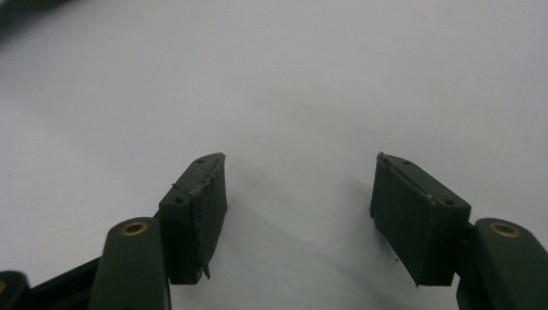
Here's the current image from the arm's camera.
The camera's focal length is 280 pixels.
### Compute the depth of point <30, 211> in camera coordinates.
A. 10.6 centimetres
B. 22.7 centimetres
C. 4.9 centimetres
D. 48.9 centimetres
A

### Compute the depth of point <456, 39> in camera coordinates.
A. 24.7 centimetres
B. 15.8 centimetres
B

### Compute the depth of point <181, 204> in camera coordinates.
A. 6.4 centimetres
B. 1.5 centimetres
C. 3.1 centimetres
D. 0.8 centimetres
A

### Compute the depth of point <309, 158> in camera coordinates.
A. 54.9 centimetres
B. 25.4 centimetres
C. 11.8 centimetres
C

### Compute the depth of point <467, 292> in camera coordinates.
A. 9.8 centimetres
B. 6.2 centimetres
B

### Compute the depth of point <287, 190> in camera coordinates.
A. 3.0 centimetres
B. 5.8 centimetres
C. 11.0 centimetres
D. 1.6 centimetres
C

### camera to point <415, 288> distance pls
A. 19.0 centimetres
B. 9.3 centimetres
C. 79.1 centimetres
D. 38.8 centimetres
B

